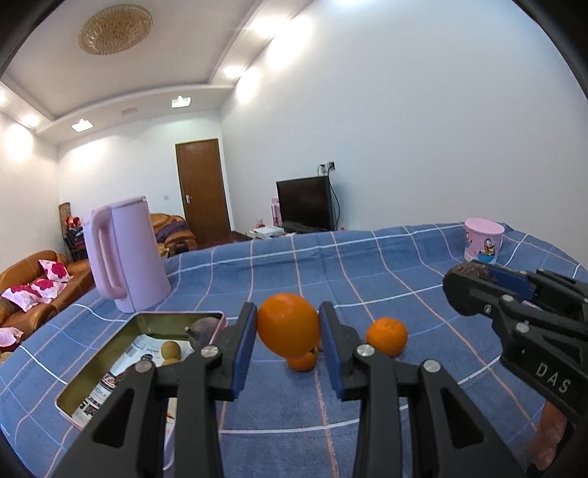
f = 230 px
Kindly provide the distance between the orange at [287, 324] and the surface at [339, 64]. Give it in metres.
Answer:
1.91 meters
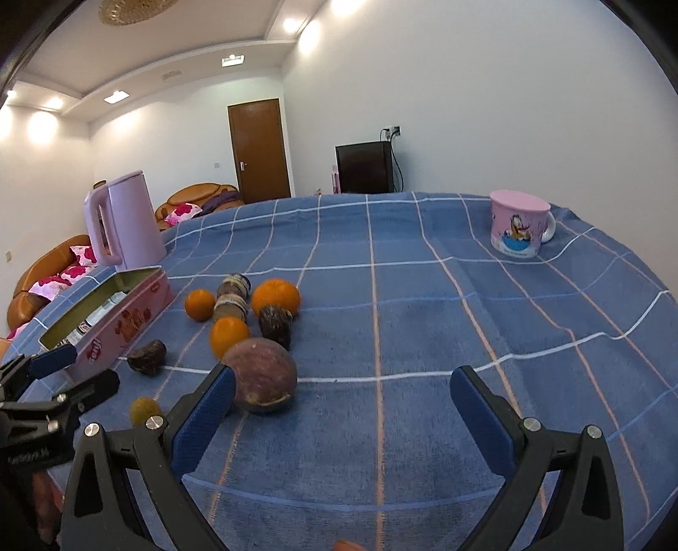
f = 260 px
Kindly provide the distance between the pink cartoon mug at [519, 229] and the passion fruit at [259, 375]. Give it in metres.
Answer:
0.37 meters
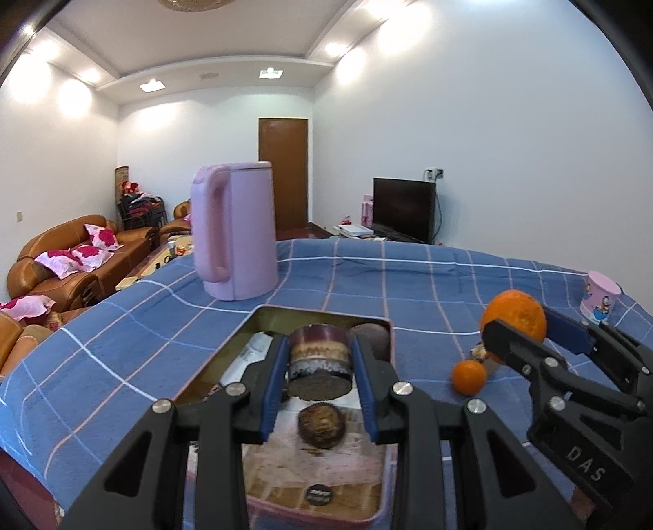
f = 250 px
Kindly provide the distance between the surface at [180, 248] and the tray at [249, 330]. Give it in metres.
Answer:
1.87 meters
